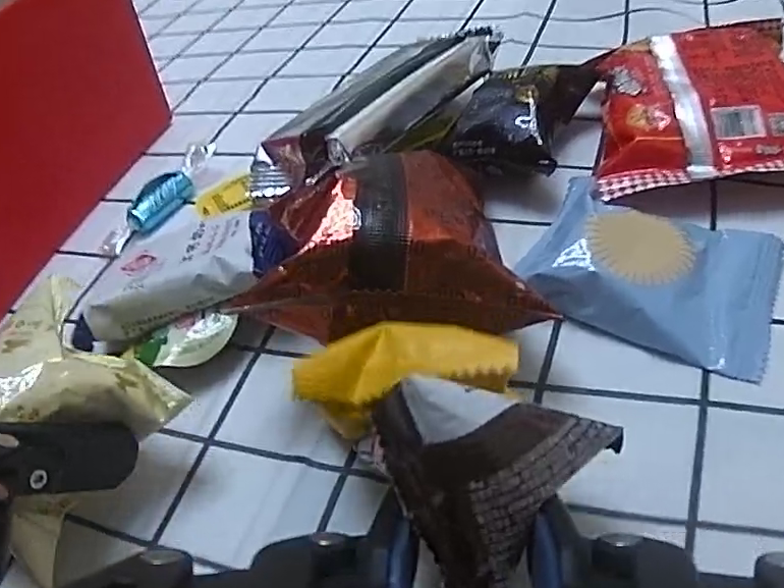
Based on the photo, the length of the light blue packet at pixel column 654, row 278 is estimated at 3.1 inches.
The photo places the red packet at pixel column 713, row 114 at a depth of 10.7 inches.
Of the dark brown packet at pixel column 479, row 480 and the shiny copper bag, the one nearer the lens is the dark brown packet.
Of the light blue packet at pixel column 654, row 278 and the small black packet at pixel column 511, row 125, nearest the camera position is the light blue packet.
